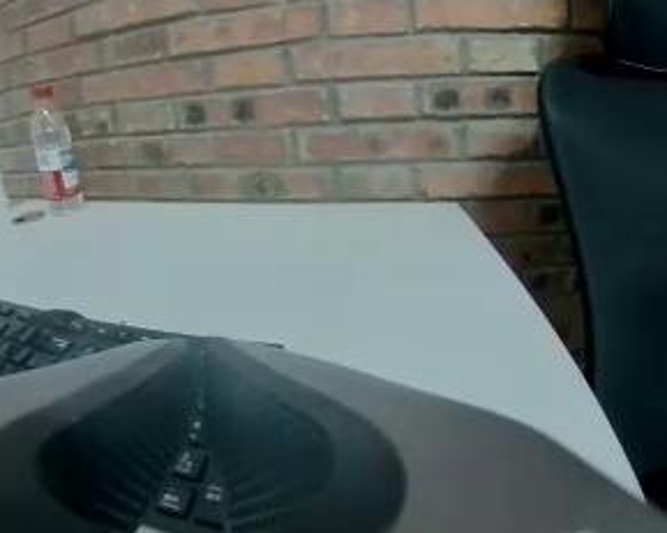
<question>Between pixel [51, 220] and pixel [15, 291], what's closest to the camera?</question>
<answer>Pixel [15, 291]</answer>
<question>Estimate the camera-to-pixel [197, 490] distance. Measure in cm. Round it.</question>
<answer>Approximately 15 centimeters</answer>
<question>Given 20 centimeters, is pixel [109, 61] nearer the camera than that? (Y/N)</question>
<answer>N</answer>
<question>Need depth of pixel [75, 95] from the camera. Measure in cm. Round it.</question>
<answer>Approximately 44 centimeters</answer>
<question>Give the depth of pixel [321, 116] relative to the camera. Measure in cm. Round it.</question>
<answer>Approximately 47 centimeters</answer>
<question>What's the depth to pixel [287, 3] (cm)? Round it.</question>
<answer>Approximately 39 centimeters</answer>
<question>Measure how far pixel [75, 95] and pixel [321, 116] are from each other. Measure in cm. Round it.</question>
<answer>Approximately 43 centimeters</answer>
